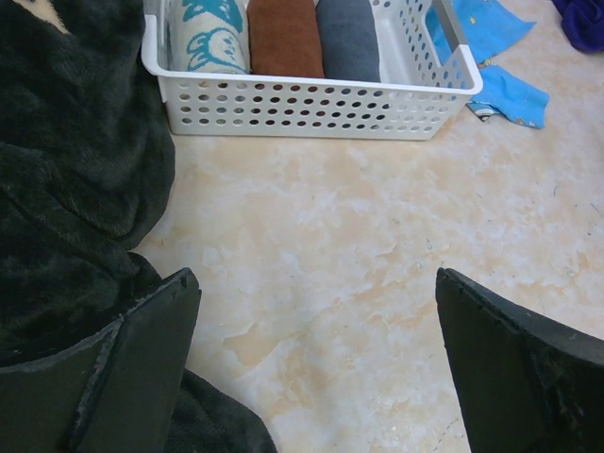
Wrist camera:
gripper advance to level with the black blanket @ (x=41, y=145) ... 6 centimeters
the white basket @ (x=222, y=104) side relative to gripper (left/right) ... left
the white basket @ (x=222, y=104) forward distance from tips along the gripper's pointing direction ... 22 centimeters
